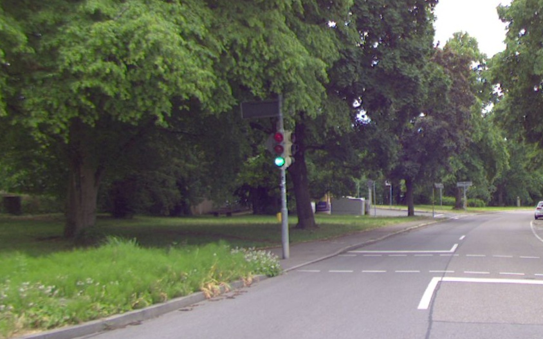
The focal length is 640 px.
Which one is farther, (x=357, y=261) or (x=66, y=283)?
(x=357, y=261)

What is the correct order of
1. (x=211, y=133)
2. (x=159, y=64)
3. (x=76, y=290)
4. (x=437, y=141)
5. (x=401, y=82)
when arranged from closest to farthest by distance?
1. (x=76, y=290)
2. (x=159, y=64)
3. (x=211, y=133)
4. (x=401, y=82)
5. (x=437, y=141)

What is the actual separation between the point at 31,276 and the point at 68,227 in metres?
14.4

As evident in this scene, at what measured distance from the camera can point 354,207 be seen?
5546 cm

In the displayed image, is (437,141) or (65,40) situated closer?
(65,40)

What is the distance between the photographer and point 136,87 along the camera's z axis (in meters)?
11.7

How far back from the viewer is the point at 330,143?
26496 mm

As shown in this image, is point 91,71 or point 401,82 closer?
point 91,71

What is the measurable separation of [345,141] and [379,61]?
6.97 metres

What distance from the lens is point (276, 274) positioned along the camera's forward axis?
12238mm

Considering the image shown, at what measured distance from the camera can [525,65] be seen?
29003 millimetres

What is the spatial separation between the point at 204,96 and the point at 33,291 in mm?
6310

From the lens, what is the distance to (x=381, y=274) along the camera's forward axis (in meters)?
11.6

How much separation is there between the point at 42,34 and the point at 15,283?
617 cm

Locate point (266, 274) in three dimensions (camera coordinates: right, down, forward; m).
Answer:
(-0.06, 1.87, 11.93)

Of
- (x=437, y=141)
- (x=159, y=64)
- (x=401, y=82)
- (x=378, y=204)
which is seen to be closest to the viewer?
(x=159, y=64)

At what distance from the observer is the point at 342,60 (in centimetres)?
1966

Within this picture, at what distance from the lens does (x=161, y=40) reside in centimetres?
1045

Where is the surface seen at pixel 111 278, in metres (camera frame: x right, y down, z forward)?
(-1.83, 1.25, 7.97)

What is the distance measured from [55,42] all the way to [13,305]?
5933 mm

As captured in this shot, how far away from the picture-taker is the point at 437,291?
29.8ft

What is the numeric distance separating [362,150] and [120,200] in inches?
576

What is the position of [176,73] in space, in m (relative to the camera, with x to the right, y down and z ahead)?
(-1.57, -1.60, 11.58)
